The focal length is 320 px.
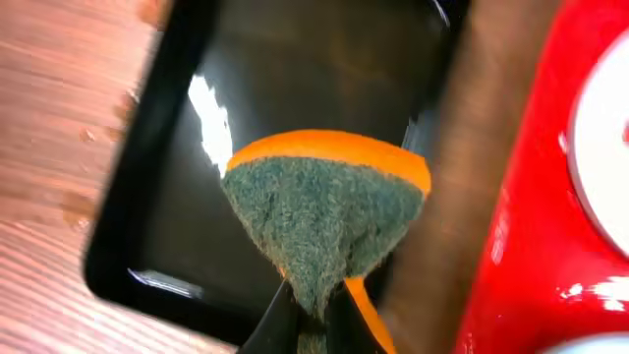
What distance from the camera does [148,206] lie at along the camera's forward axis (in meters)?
0.238

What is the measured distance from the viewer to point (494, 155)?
0.229 metres

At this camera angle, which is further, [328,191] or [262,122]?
[262,122]

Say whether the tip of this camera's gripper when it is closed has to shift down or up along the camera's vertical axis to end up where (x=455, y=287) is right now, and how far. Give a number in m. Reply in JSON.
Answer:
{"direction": "down", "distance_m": 0.045}

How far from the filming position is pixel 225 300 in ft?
0.765

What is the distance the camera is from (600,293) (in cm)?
22.0

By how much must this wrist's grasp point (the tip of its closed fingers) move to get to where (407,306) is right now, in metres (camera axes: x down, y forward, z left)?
(0.058, 0.132, -0.066)

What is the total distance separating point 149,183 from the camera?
0.239m

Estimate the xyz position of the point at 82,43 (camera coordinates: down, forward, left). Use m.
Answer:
(-0.105, 0.248, 0.184)

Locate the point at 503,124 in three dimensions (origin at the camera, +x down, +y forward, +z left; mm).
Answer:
(-39, 230, -136)

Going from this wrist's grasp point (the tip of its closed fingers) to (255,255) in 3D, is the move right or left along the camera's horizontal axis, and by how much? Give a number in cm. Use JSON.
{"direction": "left", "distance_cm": 4.4}

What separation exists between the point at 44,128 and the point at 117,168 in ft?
0.290

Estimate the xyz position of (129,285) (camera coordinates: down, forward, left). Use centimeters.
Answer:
(8.0, 23.6, 14.0)

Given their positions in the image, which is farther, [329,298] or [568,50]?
[568,50]

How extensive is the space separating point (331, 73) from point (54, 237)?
0.805ft

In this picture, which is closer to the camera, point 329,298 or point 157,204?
point 329,298

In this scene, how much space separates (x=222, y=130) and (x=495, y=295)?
9.07 inches

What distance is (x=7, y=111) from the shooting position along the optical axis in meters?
0.249

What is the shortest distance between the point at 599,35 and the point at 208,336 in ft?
1.161

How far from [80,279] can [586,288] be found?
369mm

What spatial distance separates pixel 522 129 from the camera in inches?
8.98

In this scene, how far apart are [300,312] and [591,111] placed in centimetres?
25.8

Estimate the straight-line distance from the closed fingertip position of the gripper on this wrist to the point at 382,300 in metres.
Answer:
0.152

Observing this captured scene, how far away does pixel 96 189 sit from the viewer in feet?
0.793

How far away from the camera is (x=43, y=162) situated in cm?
24.5
